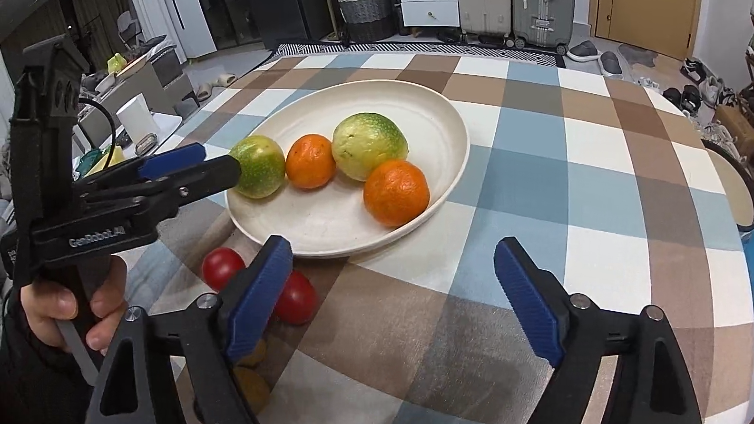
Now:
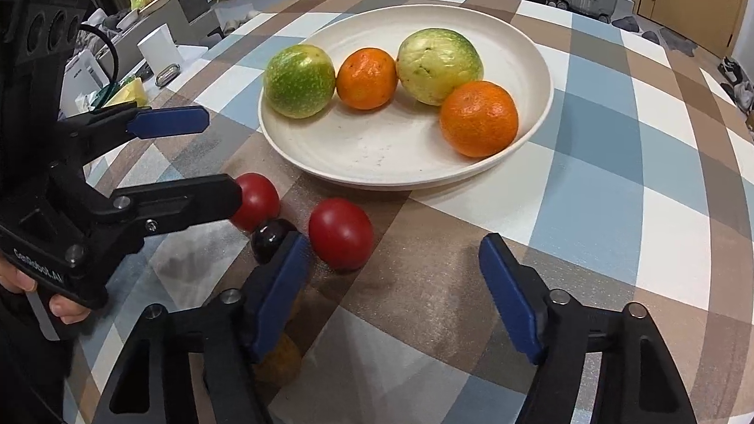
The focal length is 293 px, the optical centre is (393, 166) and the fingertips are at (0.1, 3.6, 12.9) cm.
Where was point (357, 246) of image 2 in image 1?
[304, 305]
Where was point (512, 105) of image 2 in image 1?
[421, 178]
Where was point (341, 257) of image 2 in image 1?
[292, 314]
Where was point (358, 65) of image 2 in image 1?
[301, 152]
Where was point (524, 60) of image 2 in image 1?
[448, 125]
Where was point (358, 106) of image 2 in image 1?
[305, 186]
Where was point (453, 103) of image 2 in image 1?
[372, 182]
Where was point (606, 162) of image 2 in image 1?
[529, 209]
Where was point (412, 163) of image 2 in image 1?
[349, 233]
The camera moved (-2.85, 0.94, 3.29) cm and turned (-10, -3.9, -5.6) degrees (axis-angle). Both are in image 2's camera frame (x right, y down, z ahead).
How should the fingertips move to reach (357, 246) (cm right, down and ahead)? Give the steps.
Same point in image 1: (304, 305)
Lens distortion: too large to triangulate
Depth by eye ≈ 11.6 cm
Right of the camera ≈ -1.5 cm
Down from the camera ≈ 3.3 cm
From the fingertips = (right, down, depth) - fingertips = (-1.5, 3.3, 11.6) - (0.1, 3.6, 12.9) = (-1.6, -0.3, -1.3) cm
Between the fingers? yes
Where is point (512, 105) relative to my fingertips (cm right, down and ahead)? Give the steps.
Same point in image 1: (421, 178)
Lens distortion: too large to triangulate
Depth by eye ≈ 13.4 cm
Right of the camera ≈ 5.9 cm
Down from the camera ≈ -3.0 cm
From the fingertips = (right, down, depth) - fingertips = (5.9, -3.0, 13.4) - (0.1, 3.6, 12.9) = (5.8, -6.6, 0.5) cm
Between the fingers? no
